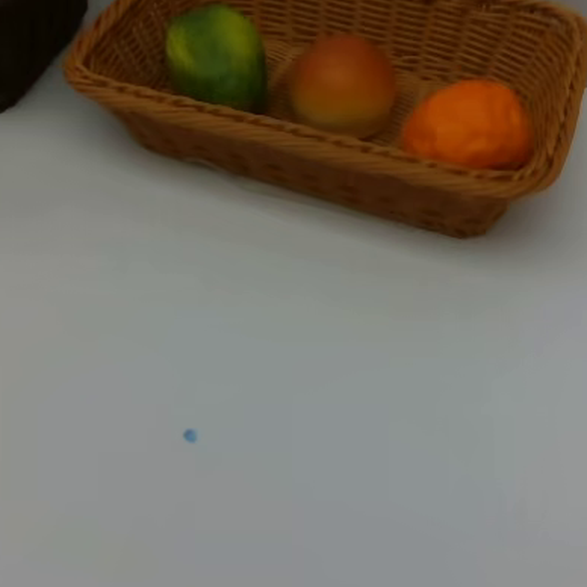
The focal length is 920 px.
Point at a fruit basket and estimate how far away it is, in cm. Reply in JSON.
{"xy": [441, 32], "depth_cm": 59.1}
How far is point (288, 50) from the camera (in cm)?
63.1
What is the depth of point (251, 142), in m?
0.500
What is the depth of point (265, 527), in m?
0.407
